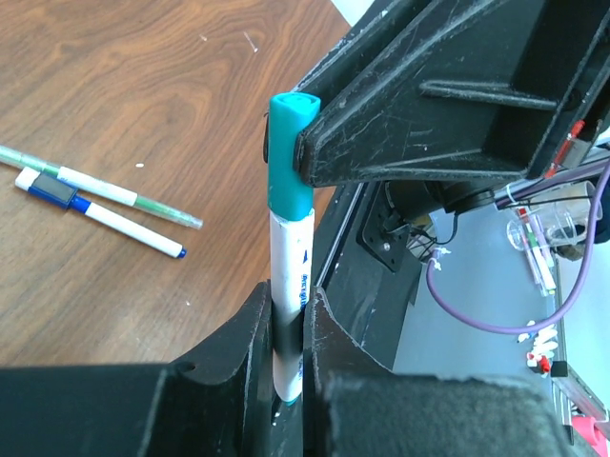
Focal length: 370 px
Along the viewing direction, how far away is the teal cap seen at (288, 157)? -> 8.8 cm
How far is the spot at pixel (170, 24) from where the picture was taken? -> 34.1 cm
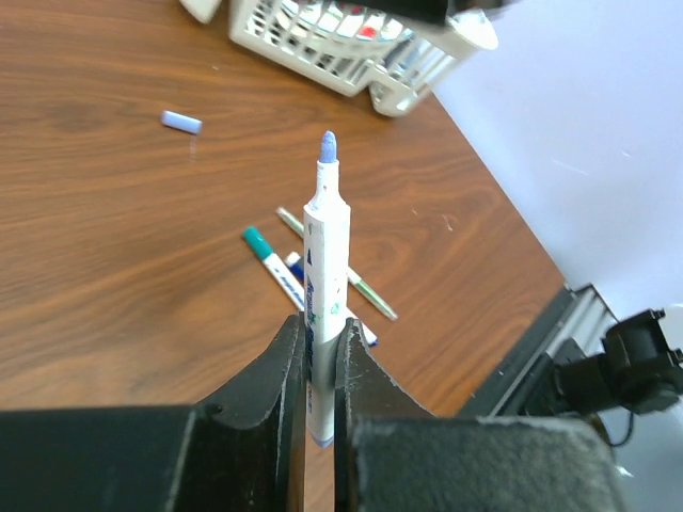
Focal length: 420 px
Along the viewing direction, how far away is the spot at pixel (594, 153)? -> 67.2 cm
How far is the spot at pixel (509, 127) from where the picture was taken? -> 74.8 cm
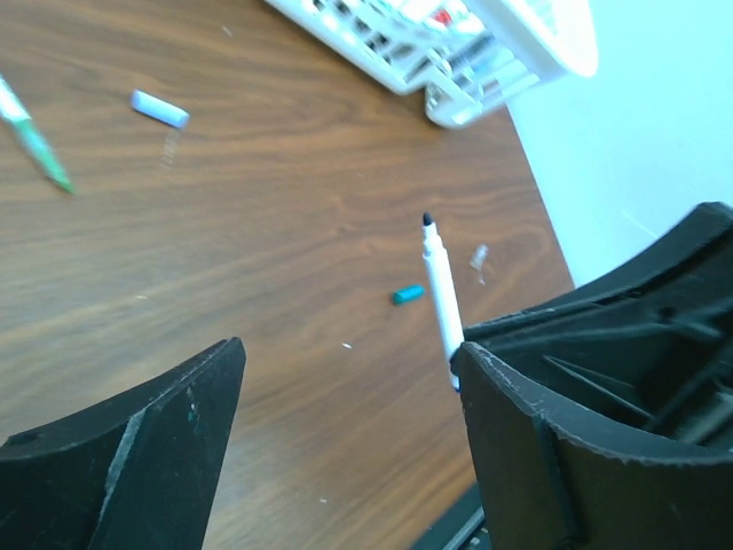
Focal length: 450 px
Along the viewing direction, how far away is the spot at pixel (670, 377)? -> 17.2 cm
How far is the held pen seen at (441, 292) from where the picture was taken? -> 17.8 cm
